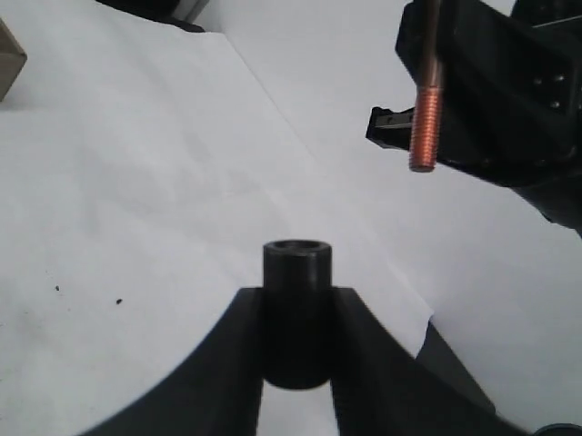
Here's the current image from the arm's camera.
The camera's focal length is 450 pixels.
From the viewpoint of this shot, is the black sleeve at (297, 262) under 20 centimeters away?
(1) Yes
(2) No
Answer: (1)
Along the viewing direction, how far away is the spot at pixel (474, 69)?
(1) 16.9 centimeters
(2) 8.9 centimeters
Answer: (1)
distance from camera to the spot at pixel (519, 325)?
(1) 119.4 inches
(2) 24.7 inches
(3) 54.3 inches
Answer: (2)
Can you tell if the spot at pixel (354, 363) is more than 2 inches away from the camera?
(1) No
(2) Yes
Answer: (2)
